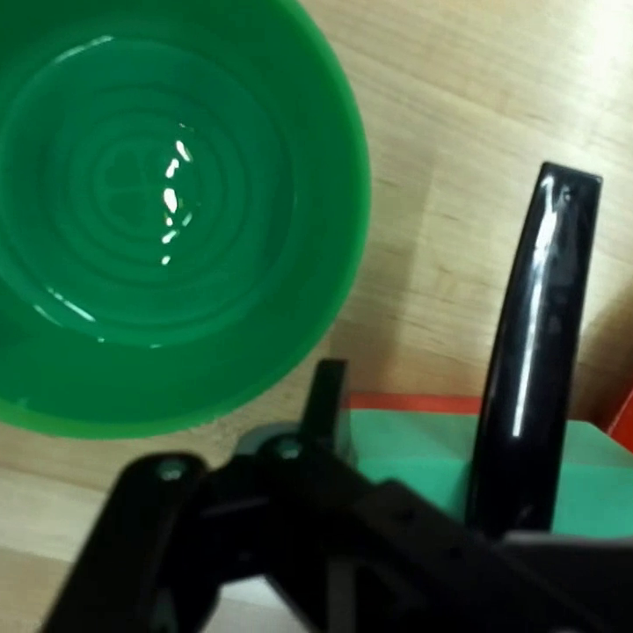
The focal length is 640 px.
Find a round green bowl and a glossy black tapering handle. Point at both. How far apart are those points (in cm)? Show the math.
Round green bowl: at (108, 221), depth ≈ 18.8 cm
Glossy black tapering handle: at (534, 333), depth ≈ 14.9 cm
Offset in the image plane ≈ 12.1 cm
Depth offset = 18.8 - 14.9 = 3.9 cm
Total distance = sqrt(offset in the image plane^2 + depth offset^2) = sqrt(12.1^2 + 3.9^2) = 12.7 cm
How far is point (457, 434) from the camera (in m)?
0.174
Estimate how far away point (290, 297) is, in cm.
17.6
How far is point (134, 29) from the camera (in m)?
0.170
